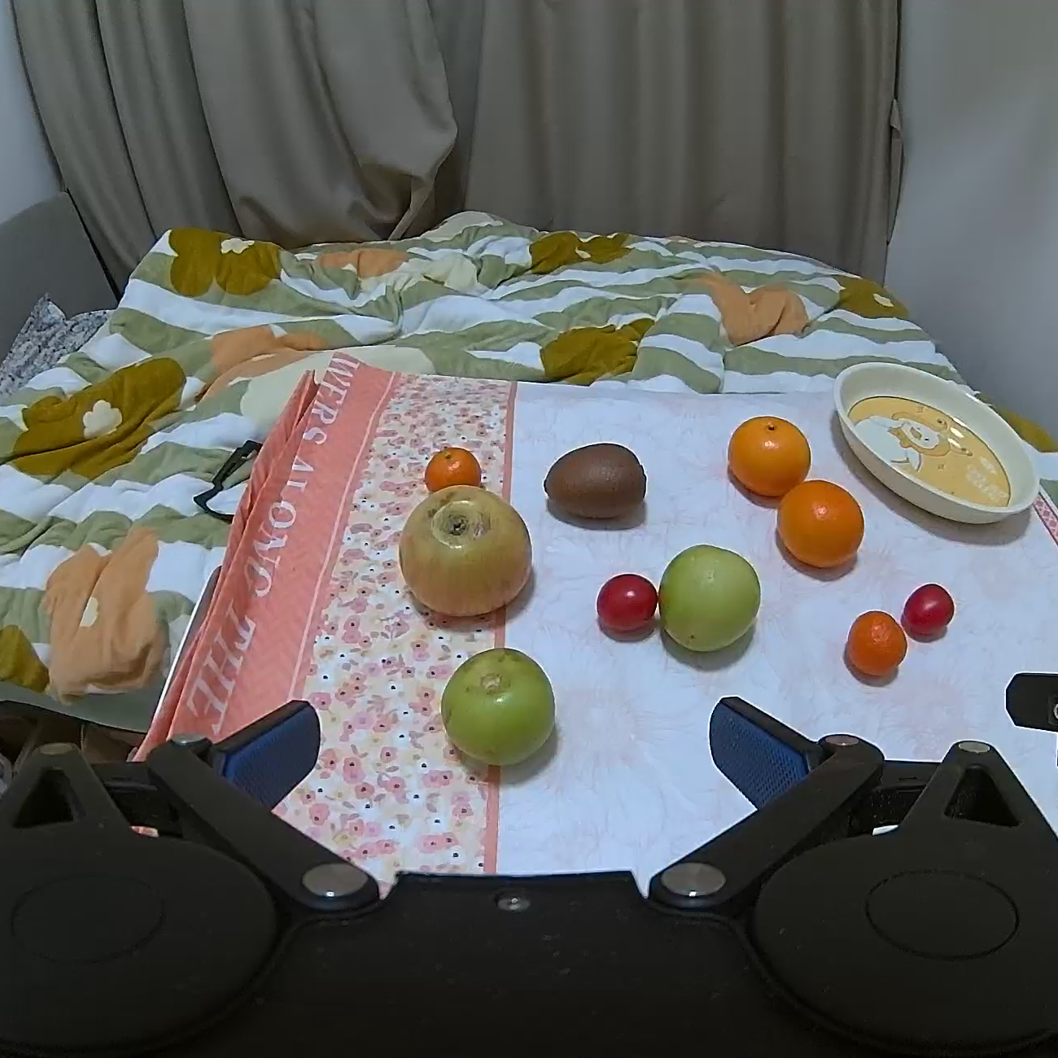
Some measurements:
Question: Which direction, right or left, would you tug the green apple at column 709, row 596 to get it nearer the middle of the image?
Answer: Left.

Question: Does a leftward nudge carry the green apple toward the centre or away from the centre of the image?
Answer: Toward the centre.

